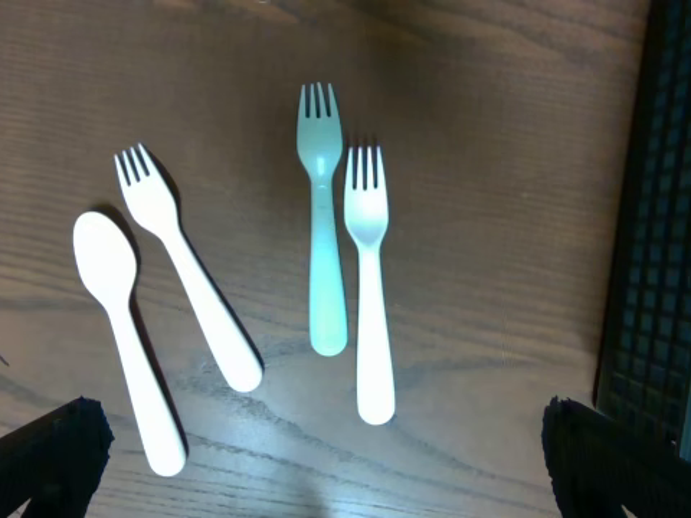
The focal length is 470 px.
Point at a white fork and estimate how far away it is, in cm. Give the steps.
Location: (366, 184)
Edge pixels: (364, 167), (374, 423)
Apparent size = √((374 - 364)² + (423 - 167)²) = 256 px
Actual size ≈ 15.2 cm
Depth = focal length × actual size / apparent size = 470 × 15.2 / 256 = 27.9 cm
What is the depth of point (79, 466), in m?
0.09
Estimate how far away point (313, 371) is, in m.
0.28
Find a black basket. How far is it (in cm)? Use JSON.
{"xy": [688, 359], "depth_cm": 20.8}
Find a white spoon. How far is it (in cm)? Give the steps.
Location: (107, 264)
Edge pixels: (89, 212), (176, 472)
Apparent size = √((176 - 89)² + (472 - 212)²) = 274 px
Actual size ≈ 16.1 cm
Depth = focal length × actual size / apparent size = 470 × 16.1 / 274 = 27.6 cm
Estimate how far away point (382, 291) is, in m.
0.28
